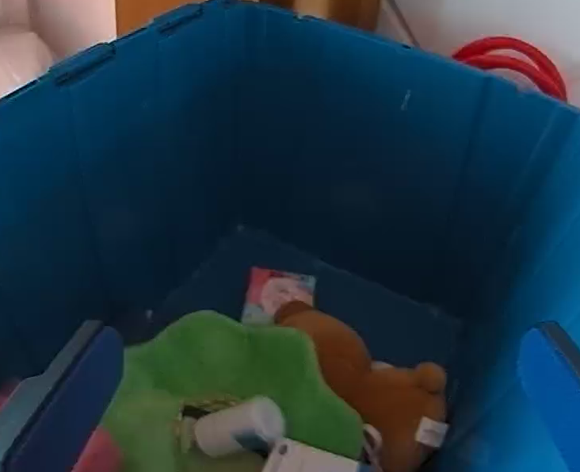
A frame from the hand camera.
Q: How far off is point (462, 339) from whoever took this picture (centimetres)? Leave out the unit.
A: 51.3
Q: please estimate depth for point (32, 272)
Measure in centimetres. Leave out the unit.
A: 34.7
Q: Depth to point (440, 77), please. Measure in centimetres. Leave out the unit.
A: 41.6
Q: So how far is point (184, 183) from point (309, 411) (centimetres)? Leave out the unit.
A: 27.0
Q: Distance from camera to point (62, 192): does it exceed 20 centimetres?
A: yes
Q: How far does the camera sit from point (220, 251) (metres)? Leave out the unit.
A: 0.608
